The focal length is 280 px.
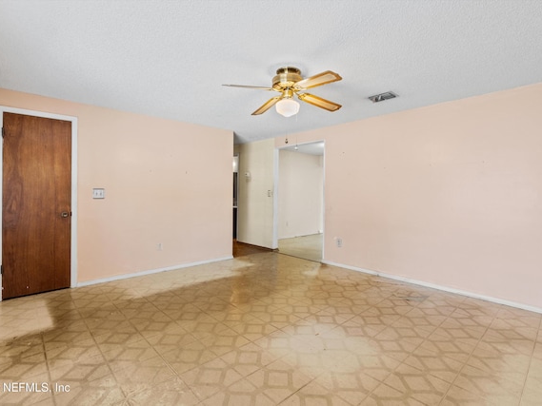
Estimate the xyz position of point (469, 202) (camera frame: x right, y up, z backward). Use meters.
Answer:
(2.42, 0.01, -3.41)

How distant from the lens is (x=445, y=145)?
141 inches

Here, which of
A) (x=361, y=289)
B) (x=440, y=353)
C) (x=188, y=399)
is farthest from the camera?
(x=361, y=289)

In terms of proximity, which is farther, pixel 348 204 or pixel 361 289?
pixel 348 204

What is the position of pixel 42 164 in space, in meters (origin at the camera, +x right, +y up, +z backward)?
(-2.78, 0.46, -3.37)

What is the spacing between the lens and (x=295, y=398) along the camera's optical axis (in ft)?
5.42

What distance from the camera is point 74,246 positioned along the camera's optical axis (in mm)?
3587

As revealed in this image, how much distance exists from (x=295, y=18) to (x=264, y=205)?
439 centimetres

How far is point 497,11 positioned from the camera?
5.99 ft

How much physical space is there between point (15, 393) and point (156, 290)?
1818 mm

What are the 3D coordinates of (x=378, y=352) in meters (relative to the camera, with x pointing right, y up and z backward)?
(0.83, -1.16, -2.15)

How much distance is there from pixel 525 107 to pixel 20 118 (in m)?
5.68

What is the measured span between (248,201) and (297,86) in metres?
4.11

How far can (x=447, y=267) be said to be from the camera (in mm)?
3584

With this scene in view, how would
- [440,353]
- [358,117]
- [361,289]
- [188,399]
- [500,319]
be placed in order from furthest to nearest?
[358,117], [361,289], [500,319], [440,353], [188,399]

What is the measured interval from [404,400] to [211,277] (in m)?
2.93

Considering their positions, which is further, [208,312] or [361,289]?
[361,289]

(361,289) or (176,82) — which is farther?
(361,289)

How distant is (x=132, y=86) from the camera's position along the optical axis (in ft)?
10.0

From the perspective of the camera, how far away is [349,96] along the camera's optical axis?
11.1 feet

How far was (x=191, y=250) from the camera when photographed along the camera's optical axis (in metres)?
4.74

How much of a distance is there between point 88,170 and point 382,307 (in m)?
4.02

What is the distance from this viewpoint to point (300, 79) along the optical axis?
2615 millimetres
